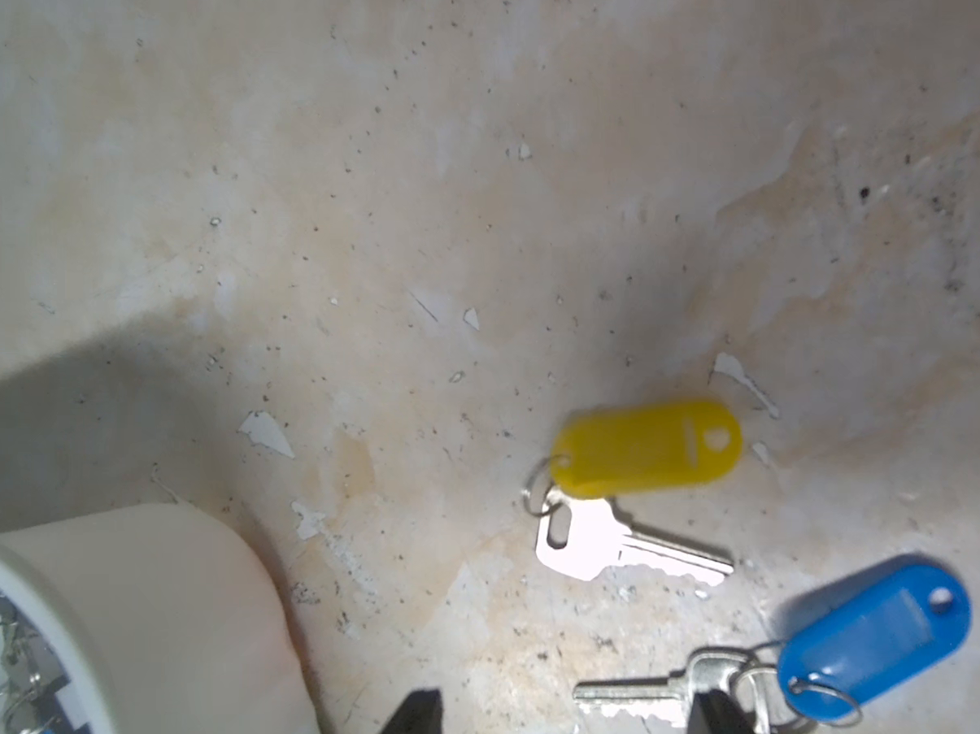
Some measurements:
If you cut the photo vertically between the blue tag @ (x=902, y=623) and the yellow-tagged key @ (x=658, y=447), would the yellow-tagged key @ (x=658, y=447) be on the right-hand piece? No.
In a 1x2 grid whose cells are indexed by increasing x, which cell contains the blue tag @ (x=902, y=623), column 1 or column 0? Column 1.
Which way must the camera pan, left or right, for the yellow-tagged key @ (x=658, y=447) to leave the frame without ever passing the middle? Left.
